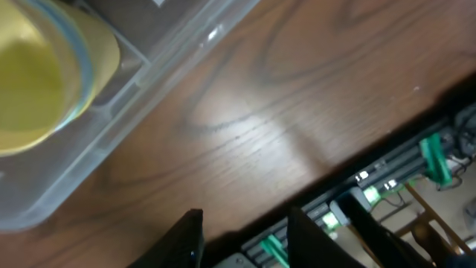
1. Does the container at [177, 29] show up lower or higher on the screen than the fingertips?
Higher.
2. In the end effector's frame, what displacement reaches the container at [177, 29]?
Left: 5.6 centimeters; up: 6.2 centimeters; forward: 16.5 centimeters.
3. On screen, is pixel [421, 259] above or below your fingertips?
Below.
